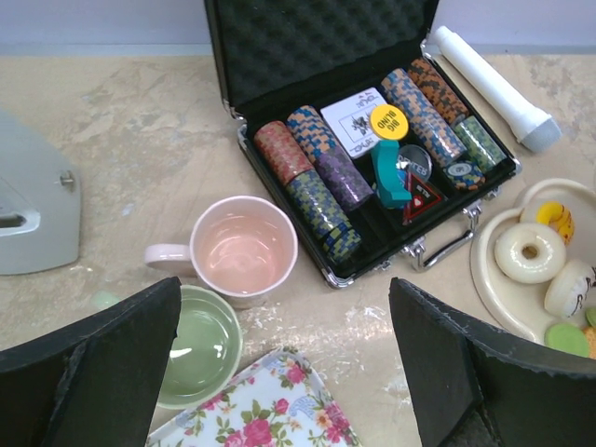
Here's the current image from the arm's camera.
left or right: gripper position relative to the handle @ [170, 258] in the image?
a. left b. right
b. right
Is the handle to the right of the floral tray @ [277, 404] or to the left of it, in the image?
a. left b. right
a. left
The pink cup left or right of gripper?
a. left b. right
a. left
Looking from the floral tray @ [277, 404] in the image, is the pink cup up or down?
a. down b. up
b. up
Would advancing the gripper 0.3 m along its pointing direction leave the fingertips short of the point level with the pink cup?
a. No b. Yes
a. No
